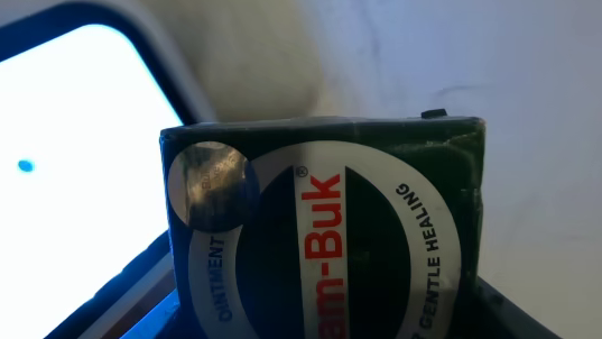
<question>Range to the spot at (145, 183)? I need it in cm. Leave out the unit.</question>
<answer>11.1</answer>
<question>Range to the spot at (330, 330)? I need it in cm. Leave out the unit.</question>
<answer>7.0</answer>
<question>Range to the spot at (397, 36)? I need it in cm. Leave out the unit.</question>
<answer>12.1</answer>
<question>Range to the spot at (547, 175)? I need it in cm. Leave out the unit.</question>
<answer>13.4</answer>
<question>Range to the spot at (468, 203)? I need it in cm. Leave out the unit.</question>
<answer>6.7</answer>
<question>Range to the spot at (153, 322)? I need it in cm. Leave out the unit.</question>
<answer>6.6</answer>
